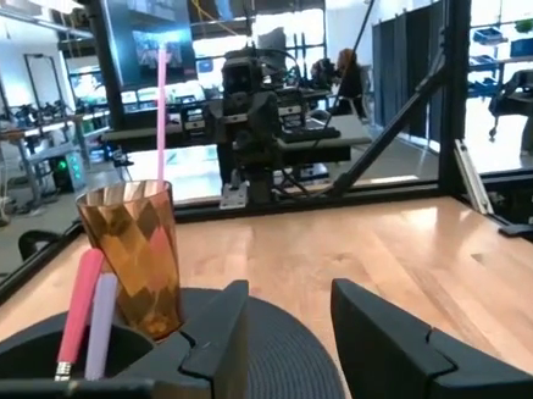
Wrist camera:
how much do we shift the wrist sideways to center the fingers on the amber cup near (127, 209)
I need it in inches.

Maybe 4.7 in to the left.

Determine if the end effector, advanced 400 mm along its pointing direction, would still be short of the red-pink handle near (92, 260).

No.

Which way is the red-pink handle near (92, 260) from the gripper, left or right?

The answer is left.

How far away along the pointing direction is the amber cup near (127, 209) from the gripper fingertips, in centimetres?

Something like 23.1 cm.

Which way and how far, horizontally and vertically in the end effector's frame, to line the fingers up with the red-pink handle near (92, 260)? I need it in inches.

It's 5.8 in to the left and 3.5 in down in the gripper's frame.

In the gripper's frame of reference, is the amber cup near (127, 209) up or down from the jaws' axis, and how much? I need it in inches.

For the arm to point straight at the amber cup near (127, 209), its up/down shift in the gripper's frame is 2.0 in down.

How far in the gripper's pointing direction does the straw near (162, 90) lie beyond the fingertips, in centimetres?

30.0 cm forward.

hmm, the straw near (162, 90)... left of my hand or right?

It's left for the straw near (162, 90).

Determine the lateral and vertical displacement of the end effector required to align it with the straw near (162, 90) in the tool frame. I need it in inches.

Aligning the claw with the straw near (162, 90) in gripper coordinates takes 3.8 in to the left and 1.8 in up.

